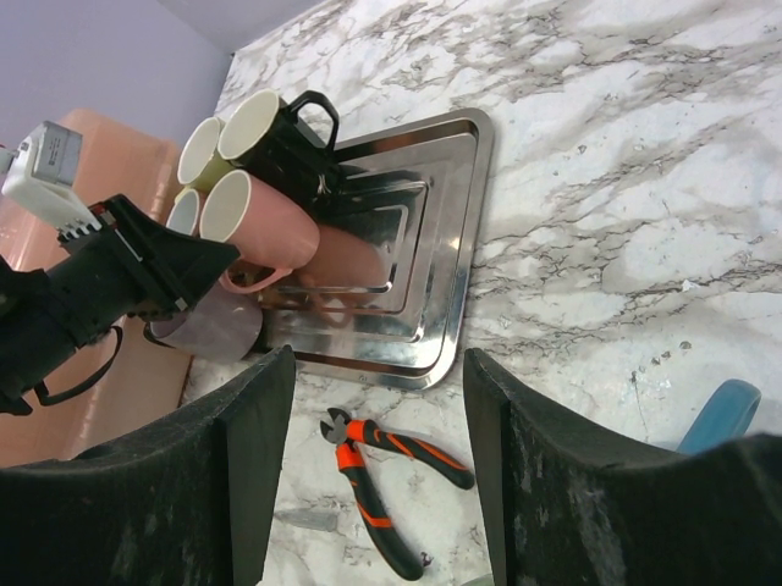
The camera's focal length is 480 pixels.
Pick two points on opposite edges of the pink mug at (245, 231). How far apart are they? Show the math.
Actual span: about 11.3 cm
Endpoints: (210, 195), (288, 274)
Span in pixels = sqrt((288 - 210)^2 + (274 - 195)^2) = 111 px
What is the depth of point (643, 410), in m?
0.29
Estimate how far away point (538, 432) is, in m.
0.08
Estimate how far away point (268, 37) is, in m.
0.77
